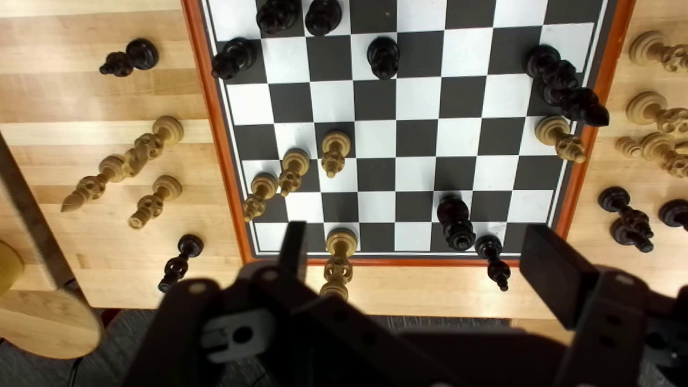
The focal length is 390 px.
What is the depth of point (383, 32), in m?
0.339
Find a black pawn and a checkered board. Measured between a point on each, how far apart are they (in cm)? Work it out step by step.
Black pawn: pixel (190, 245), depth ≈ 48.6 cm
Checkered board: pixel (438, 122), depth ≈ 37.7 cm
Difference in the image plane ≈ 31.0 cm
Depth difference = 48.6 − 37.7 = 10.9 cm
Distance = √(difference in the image plane² + depth difference²) = √(31.0² + 10.9²) = 32.9 cm
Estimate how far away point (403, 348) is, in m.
0.079
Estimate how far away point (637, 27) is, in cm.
33.6
